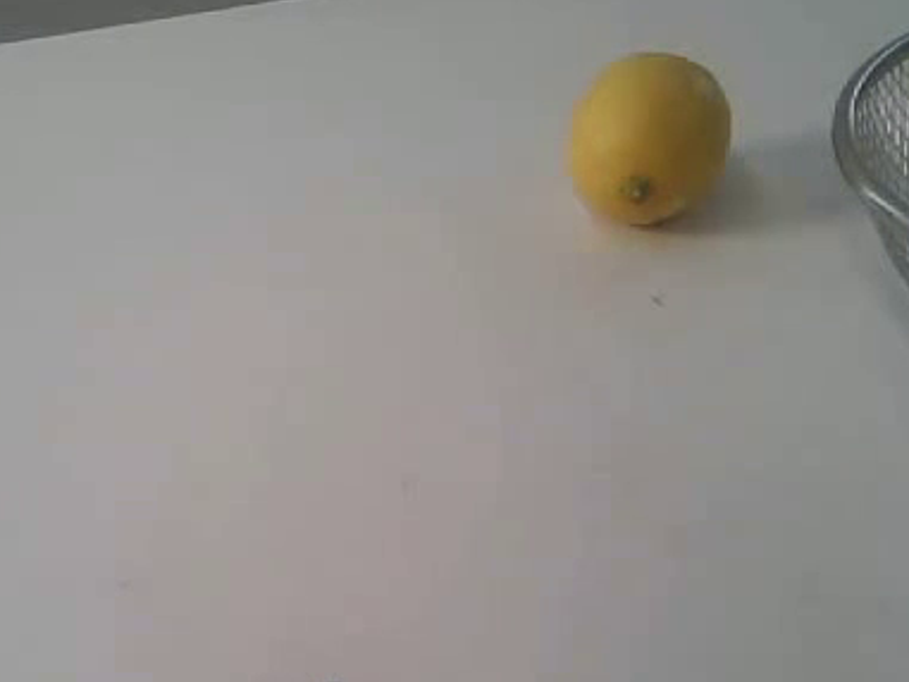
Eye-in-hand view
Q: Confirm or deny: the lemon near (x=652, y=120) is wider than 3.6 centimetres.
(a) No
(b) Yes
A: b
